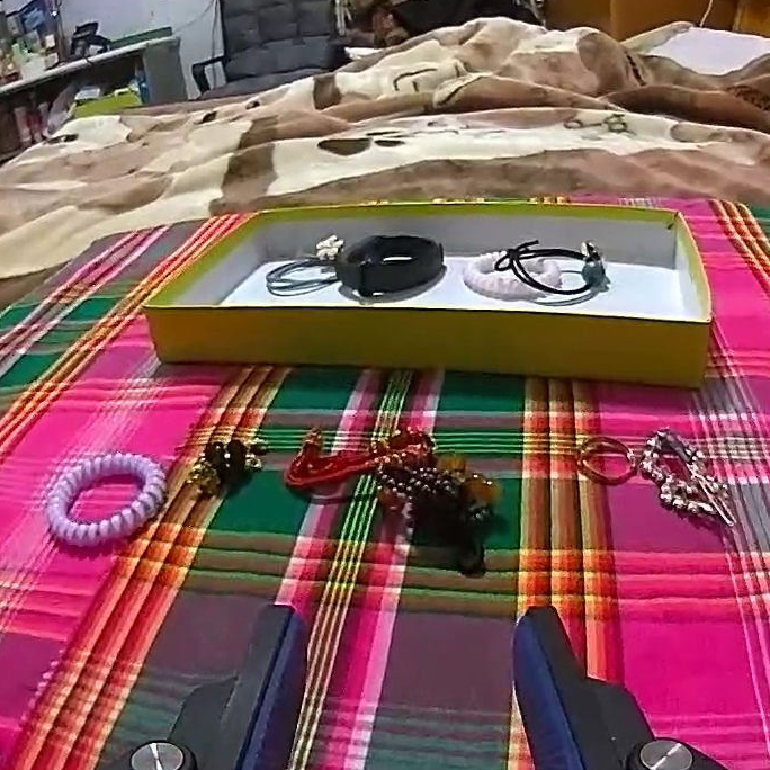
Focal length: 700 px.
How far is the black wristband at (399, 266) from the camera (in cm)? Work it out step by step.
True size ≈ 6.2 cm
Endpoints: (336, 266), (442, 266)
Apparent size = 442 - 336 = 106 px
Depth = focal length * true size / apparent size = 700 * 6.2 / 106 = 40.9 cm
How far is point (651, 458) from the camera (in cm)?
25.1
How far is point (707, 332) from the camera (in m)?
0.272
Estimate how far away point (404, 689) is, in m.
0.187
